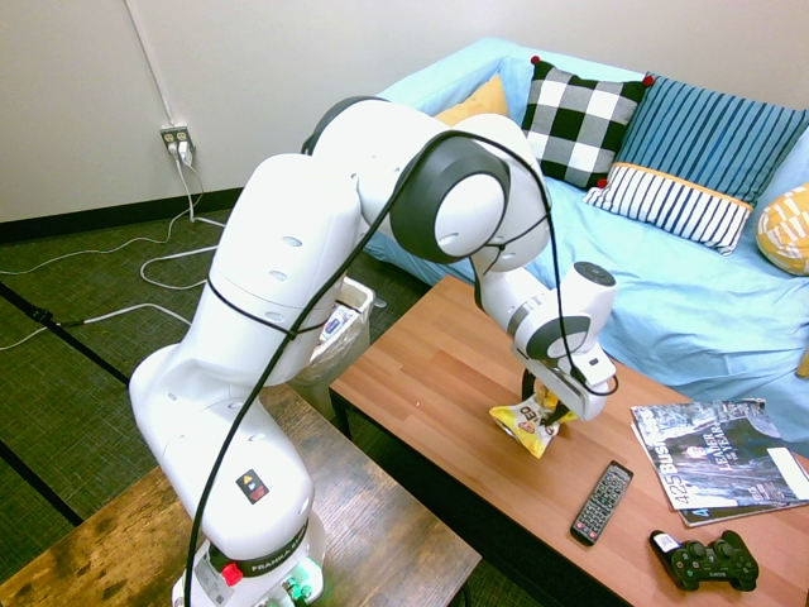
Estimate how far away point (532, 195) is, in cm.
50.3
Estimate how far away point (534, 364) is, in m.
0.915
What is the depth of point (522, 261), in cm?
56.6
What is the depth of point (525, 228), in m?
0.523
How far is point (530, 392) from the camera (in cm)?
96.8
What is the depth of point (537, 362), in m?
0.904
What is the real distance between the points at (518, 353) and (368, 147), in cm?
62.0
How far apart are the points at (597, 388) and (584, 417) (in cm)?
6.2
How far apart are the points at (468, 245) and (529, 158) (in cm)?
14.1
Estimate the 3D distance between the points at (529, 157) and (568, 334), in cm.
31.8
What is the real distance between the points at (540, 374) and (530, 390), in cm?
6.7
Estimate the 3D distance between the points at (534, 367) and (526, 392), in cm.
7.7
